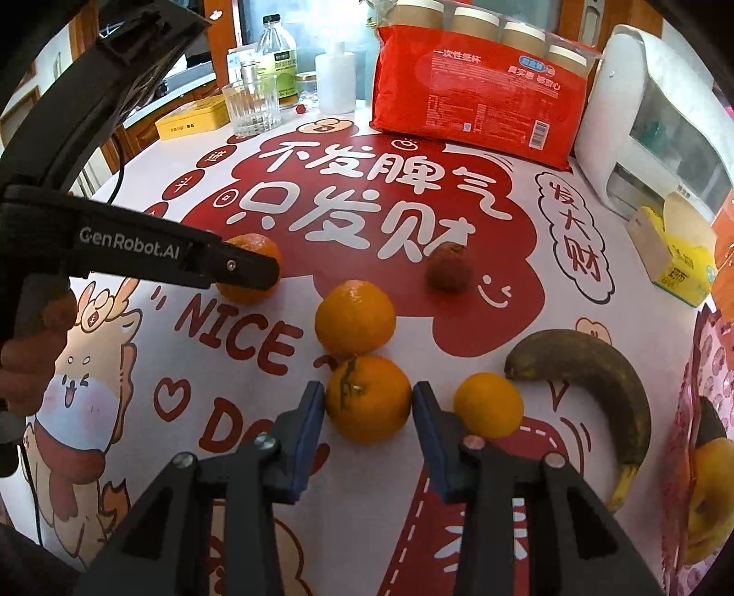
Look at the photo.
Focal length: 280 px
[request] Could you estimate how far point <247, 388> is from the camera?
1. 24 cm 2. 14 cm
[reply] 2.
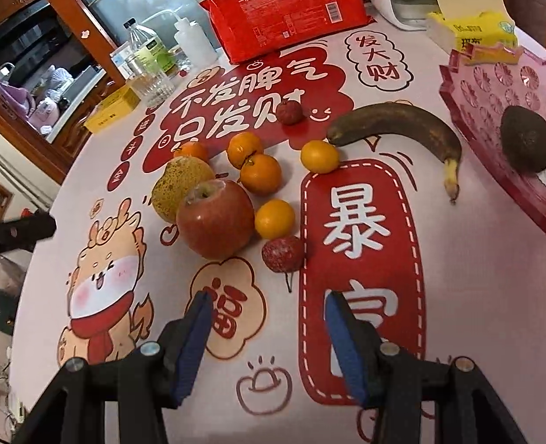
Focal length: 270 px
[request] Could you estimate how far point <324, 51> is from the camera?
1. 38 cm 2. 17 cm 3. 83 cm 4. 8 cm
[reply] 1.
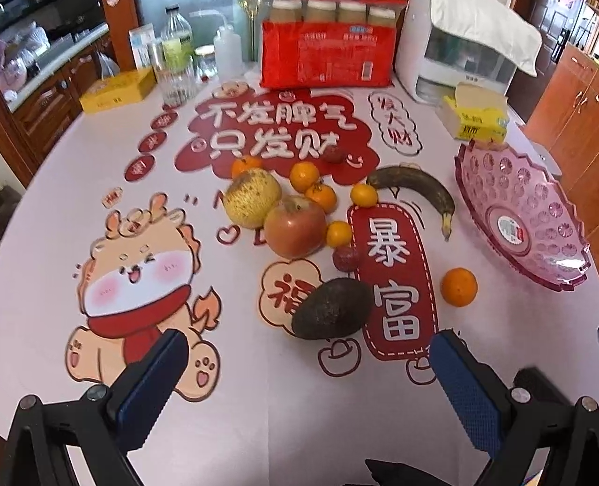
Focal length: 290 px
[request] Could you estimate how far point <432, 127> is from the camera?
1. 105 cm 2. 219 cm 3. 50 cm
[reply] 3.
